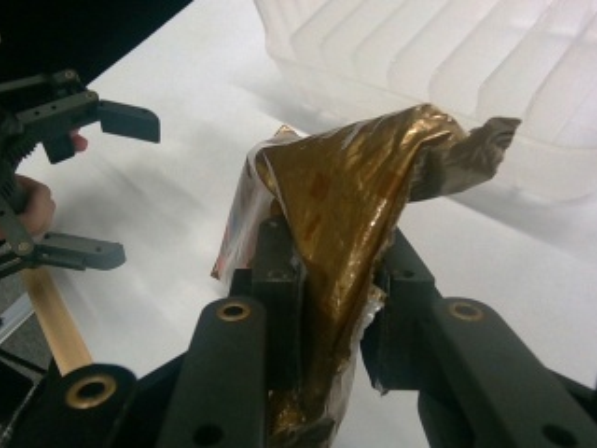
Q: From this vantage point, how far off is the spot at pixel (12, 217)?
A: approximately 21.1 cm
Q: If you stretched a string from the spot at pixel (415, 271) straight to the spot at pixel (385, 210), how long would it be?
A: approximately 1.4 cm
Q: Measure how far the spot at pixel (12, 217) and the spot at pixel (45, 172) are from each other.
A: approximately 20.0 cm
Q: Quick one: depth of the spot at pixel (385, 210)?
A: approximately 8.1 cm
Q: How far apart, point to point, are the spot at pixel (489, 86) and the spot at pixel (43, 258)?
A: approximately 29.0 cm
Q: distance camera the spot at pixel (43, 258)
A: approximately 21.1 cm
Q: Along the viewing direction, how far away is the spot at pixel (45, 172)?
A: approximately 38.2 cm
